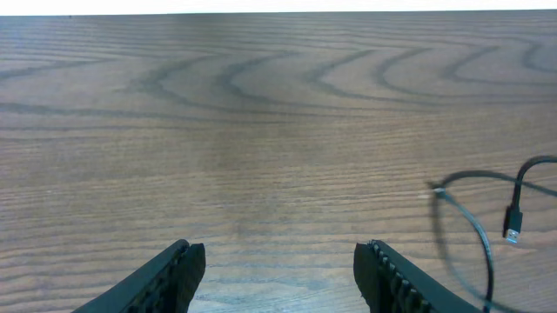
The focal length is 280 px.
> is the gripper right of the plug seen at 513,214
nope
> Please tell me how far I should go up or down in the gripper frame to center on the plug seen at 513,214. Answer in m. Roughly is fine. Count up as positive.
-0.15
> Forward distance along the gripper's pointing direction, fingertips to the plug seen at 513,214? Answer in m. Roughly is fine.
0.21
